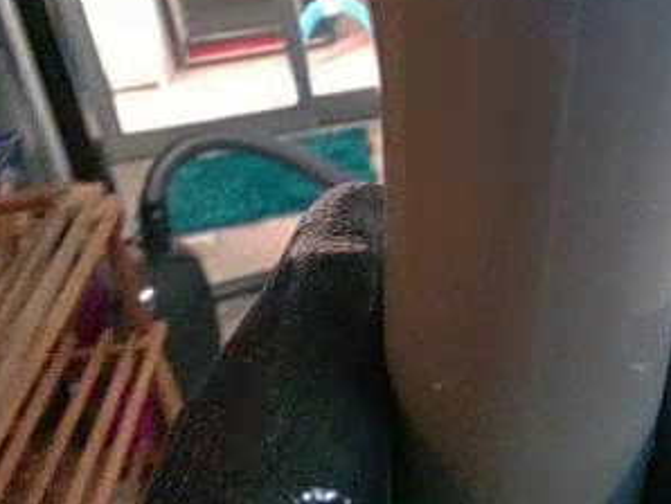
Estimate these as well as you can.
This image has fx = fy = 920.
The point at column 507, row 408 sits 6cm from the camera.
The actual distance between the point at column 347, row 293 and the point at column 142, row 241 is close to 111cm.
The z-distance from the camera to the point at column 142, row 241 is 115cm.
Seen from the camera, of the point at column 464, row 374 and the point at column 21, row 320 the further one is the point at column 21, row 320.
